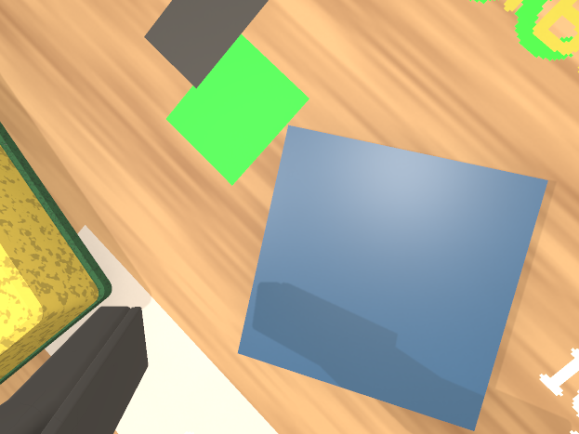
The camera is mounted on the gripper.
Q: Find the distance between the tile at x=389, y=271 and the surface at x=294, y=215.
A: Close to 1.2 inches.
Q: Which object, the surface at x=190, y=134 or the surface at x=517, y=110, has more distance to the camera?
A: The surface at x=190, y=134 is further away.
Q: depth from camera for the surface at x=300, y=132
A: Roughly 5.1 inches.
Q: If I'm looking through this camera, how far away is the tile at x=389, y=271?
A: I'd say 5.0 inches.
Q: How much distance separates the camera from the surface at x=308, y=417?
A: 5.6 inches from the camera.
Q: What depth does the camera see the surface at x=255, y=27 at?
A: It's roughly 5.4 inches from the lens.
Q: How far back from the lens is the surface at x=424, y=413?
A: It's about 5.0 inches away.
